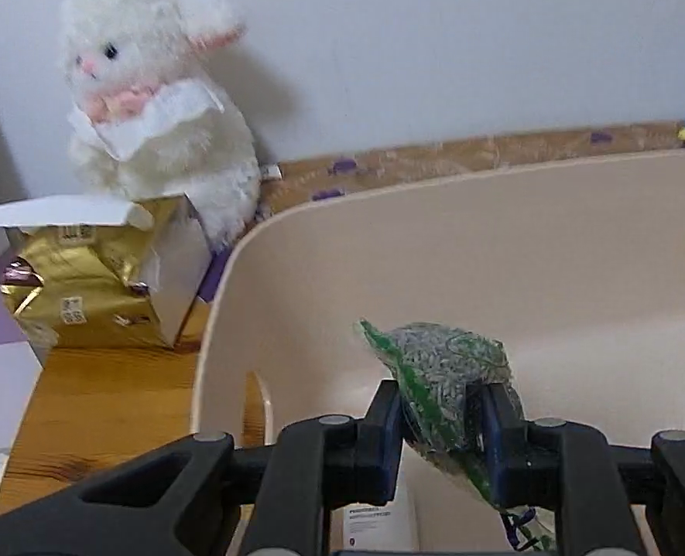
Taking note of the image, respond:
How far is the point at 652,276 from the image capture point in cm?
29.5

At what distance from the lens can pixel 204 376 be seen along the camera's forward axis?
0.190 m

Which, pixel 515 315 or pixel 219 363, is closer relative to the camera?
pixel 219 363

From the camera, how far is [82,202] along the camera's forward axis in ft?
1.151

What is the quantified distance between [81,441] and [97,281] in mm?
106

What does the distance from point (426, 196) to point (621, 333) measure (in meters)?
0.155

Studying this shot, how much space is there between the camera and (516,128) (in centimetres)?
54.1

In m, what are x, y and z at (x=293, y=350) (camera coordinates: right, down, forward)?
(-0.025, 0.036, 0.288)

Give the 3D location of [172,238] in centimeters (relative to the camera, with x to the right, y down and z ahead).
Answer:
(-12.0, -2.7, 39.5)

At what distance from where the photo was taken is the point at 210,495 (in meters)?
0.086

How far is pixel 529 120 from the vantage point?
53.4 centimetres

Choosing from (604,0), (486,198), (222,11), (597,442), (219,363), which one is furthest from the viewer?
(604,0)

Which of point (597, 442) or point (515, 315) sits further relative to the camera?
point (515, 315)

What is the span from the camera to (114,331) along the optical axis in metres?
0.374

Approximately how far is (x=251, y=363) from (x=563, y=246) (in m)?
0.165

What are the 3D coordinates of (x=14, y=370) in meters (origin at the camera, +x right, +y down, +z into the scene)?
(-0.374, 0.103, 0.571)

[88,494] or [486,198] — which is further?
[486,198]

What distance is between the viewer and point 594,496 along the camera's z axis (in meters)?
0.072

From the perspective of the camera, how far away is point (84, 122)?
0.412m

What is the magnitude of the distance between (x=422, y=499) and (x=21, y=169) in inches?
21.30

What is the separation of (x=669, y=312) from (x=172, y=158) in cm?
35.5

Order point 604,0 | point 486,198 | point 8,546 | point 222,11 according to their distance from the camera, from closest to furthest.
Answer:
point 8,546, point 486,198, point 222,11, point 604,0

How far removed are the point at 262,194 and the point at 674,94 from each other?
430 mm
